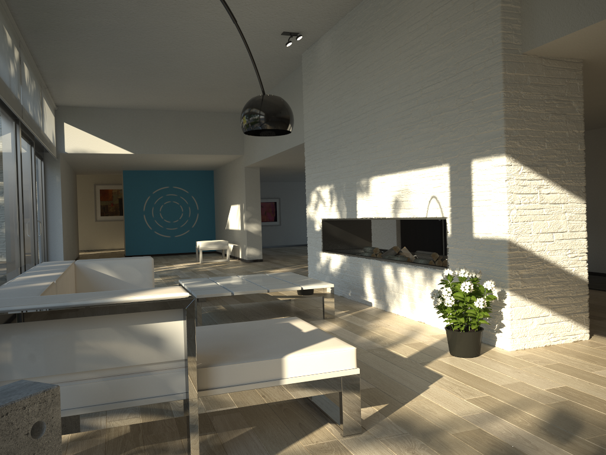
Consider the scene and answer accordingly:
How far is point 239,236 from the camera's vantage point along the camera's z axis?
447 inches

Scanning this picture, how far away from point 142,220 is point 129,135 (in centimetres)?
381

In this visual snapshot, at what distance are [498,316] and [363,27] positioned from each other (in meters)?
3.16

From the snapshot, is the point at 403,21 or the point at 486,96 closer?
the point at 486,96

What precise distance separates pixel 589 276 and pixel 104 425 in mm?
6752

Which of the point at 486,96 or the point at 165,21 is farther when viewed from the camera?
the point at 165,21

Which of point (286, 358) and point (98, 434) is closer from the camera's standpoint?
point (286, 358)

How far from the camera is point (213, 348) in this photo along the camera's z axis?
2.25m

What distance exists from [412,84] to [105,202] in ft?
46.4

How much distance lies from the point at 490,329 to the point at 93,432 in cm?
256

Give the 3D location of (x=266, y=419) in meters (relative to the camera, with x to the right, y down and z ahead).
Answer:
(-0.17, 0.91, 2.40)

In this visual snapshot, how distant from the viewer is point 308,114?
675 cm

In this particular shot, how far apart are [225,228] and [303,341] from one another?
34.8 ft

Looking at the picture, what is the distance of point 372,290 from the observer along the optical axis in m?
5.23

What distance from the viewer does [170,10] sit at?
5.35m

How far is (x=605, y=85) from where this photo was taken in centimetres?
446

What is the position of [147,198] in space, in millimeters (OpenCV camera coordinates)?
(-3957, -574, 13368)

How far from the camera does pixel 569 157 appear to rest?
361 centimetres

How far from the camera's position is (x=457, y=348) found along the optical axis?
10.9 ft

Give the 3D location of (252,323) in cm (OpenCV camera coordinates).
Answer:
(-26, 54, 275)

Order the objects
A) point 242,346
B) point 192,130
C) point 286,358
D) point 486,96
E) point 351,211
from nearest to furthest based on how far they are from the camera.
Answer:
point 286,358 → point 242,346 → point 486,96 → point 351,211 → point 192,130

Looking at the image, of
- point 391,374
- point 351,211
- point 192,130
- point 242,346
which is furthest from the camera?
point 192,130

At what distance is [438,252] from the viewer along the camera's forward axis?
30.0 feet
